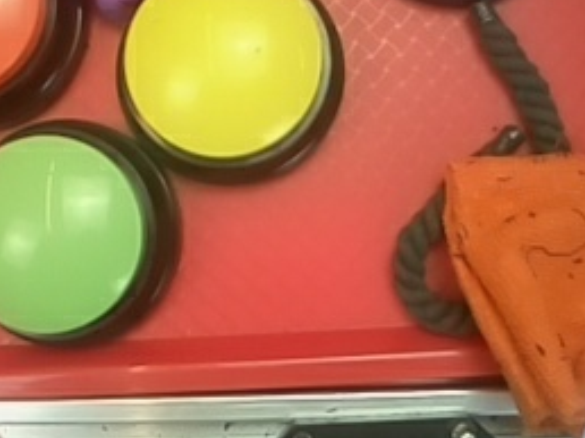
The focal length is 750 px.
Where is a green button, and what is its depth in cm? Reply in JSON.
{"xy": [48, 228], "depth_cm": 26.0}
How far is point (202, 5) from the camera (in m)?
0.262
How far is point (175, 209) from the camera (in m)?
0.286
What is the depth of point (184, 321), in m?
0.293
